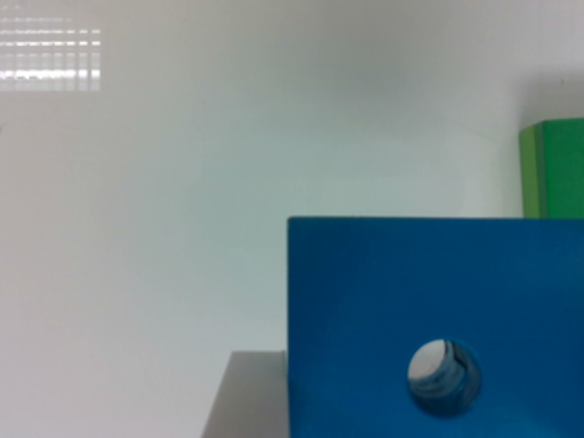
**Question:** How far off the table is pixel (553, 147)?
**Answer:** roughly 2.9 cm

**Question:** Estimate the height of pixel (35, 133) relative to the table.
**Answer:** roughly 0.0 cm

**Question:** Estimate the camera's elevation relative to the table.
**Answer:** roughly 27.7 cm

